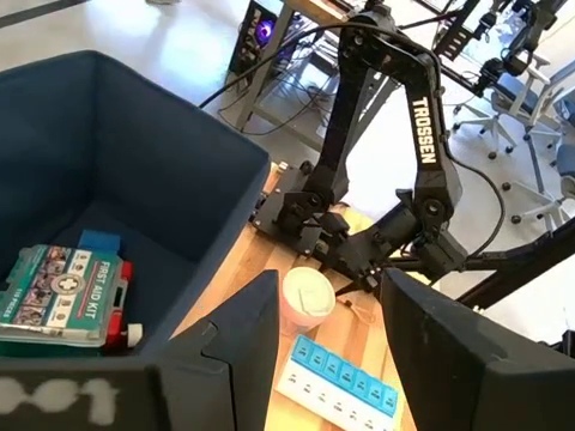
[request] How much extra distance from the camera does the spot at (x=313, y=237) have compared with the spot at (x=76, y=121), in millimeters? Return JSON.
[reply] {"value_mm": 248}
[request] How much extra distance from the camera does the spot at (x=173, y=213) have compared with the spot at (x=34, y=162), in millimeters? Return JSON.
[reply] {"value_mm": 108}
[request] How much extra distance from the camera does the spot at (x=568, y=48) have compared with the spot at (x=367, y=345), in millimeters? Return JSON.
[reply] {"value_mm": 3098}
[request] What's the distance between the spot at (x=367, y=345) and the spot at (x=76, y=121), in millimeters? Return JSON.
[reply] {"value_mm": 574}
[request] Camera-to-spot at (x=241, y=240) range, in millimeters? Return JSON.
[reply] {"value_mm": 725}
